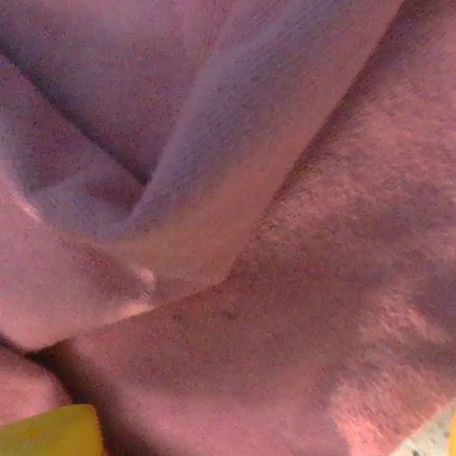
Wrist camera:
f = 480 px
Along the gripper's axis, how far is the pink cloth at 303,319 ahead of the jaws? 15 mm from the fingertips.
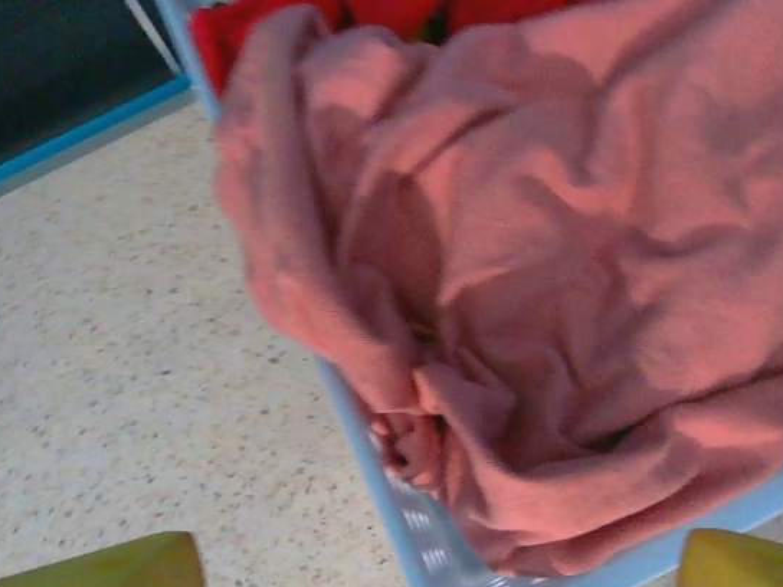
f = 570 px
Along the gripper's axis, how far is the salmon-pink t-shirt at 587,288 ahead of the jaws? 87 mm from the fingertips.
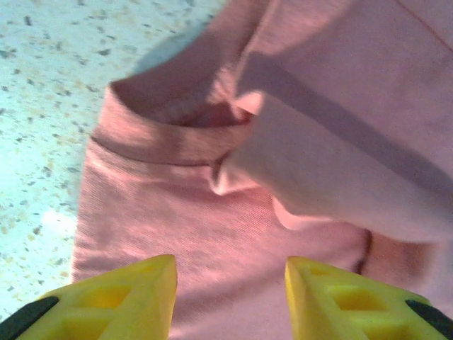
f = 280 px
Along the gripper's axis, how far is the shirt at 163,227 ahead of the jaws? 36 mm from the fingertips.
